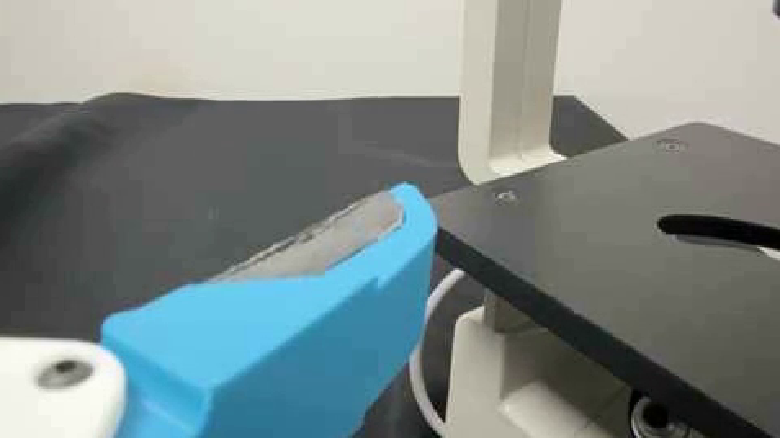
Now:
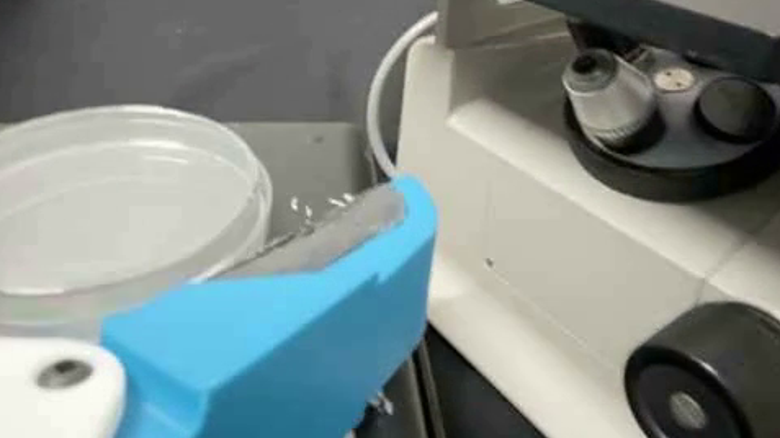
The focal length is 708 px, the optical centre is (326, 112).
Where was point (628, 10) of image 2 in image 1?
[706, 419]
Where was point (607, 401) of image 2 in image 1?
out of view
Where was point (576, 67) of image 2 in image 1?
[646, 417]
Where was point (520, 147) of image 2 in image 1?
out of view
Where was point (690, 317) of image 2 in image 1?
out of view
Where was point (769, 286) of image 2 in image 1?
out of view
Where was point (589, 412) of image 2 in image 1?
out of view
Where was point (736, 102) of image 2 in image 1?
out of view
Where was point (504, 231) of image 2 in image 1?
out of view
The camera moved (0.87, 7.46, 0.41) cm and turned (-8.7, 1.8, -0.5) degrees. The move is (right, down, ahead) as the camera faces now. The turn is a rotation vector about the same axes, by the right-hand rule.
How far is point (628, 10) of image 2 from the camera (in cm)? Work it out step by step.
Same point in image 1: (706, 419)
Lens distortion: small
With the camera's turn undone = (706, 419) rotated by (8.7, -1.8, 0.5) degrees = (657, 298)
Parallax in y = 298 − 10 = 288 px
Pixels from centre = 298 − 112 = 186 px
Depth = (focal length × move down − pixels from centre × move ahead) / parallax = (708 × 7.46 − 186 × 0.41) / 288 = (5281.68 − 76.26) / 288 = 5205.42 / 288 = 18.1 cm
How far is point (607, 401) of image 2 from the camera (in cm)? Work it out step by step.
Same point in image 1: out of view, so can't triangulate
Estimated depth ≈ 26.6 cm
